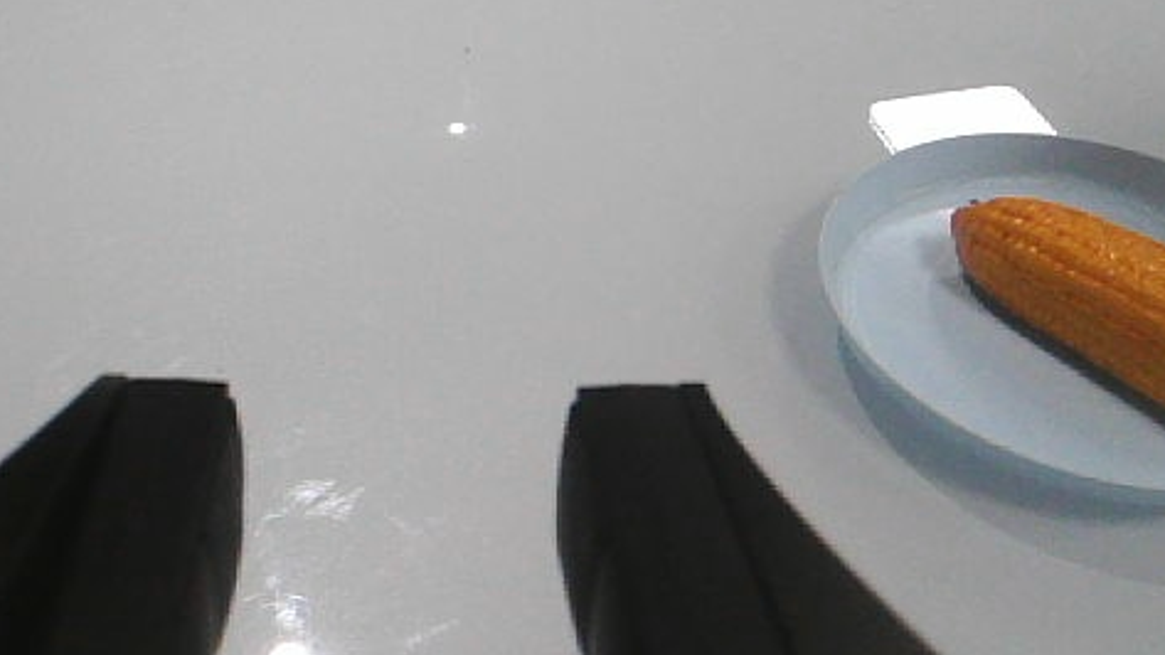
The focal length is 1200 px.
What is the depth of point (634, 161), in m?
0.553
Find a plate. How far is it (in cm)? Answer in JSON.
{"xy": [910, 328], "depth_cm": 45.8}
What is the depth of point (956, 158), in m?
0.519
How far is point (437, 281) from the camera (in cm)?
49.8
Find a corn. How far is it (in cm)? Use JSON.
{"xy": [1082, 296], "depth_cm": 42.6}
